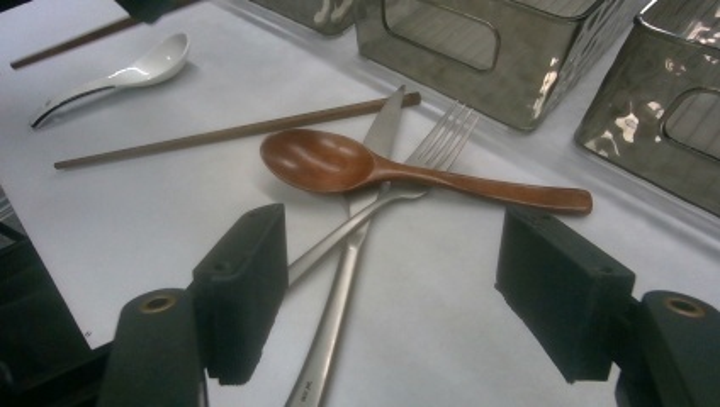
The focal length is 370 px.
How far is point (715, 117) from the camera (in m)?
0.222
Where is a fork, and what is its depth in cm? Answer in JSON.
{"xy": [435, 153], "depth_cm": 23.0}
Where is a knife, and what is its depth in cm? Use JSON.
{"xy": [308, 390], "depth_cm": 15.9}
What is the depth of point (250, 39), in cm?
32.0
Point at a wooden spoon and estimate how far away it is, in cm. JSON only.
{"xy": [321, 161], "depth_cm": 21.0}
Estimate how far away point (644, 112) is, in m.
0.182
